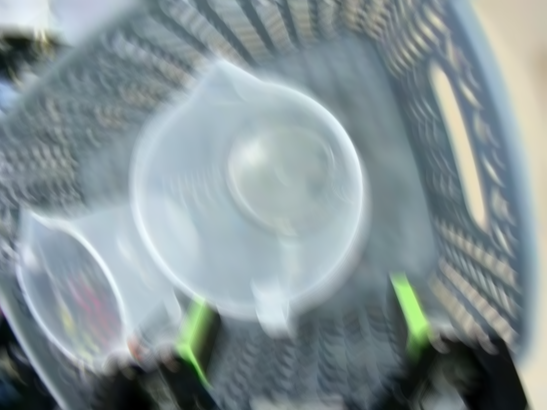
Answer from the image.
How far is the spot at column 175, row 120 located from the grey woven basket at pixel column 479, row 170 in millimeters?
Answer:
138 millimetres
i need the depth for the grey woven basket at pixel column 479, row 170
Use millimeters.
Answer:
120 millimetres
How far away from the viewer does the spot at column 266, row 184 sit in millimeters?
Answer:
222 millimetres
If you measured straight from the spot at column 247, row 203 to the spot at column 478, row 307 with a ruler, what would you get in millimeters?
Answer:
173 millimetres
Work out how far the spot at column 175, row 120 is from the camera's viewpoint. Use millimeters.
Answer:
125 millimetres
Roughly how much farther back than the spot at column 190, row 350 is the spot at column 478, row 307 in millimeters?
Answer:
50 millimetres
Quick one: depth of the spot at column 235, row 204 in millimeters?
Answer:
223 millimetres
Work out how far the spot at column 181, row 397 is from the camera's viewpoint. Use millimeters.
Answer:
78 millimetres
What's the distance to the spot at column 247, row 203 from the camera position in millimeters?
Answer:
226 millimetres
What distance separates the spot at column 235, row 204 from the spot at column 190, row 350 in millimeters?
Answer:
133 millimetres
